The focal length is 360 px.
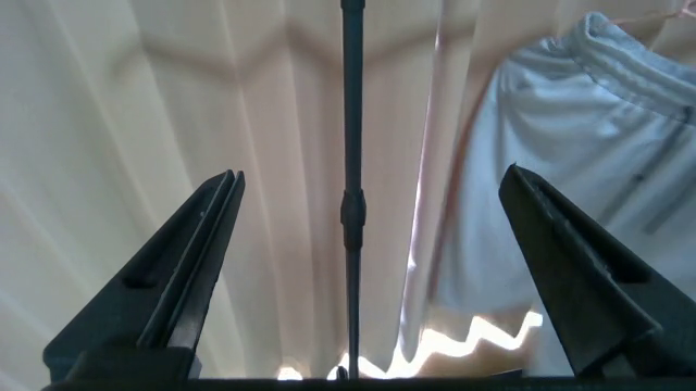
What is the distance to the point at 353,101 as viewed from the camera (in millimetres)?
355

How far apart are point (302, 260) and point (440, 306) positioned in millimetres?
381

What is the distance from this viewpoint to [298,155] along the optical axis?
0.585 metres

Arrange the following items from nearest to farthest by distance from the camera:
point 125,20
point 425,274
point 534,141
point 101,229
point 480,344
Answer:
point 125,20 < point 534,141 < point 101,229 < point 425,274 < point 480,344

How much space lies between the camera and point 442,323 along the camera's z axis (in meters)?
1.045

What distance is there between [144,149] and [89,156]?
0.305ft

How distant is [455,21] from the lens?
1.552ft

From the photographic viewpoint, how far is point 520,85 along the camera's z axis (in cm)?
49.8

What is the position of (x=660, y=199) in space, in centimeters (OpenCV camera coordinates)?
(37.7, 0.2, 40.9)

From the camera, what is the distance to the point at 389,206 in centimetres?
69.1

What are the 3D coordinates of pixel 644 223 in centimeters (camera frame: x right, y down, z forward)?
(37.4, 3.2, 42.8)

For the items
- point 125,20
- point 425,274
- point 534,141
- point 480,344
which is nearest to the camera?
point 125,20

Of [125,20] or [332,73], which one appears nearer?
[125,20]

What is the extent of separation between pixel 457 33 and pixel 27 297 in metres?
0.927

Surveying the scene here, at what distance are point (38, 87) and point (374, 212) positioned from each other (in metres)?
0.560

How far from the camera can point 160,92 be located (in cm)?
46.8

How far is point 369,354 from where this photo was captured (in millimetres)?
1054

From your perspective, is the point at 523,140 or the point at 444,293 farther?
the point at 444,293

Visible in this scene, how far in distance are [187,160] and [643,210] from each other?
2.019 feet

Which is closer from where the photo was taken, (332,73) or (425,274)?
(332,73)

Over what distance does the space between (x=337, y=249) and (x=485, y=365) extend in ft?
2.206

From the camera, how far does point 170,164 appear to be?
1.793ft

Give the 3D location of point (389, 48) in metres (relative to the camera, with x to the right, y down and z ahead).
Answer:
(0.071, -0.215, 0.510)
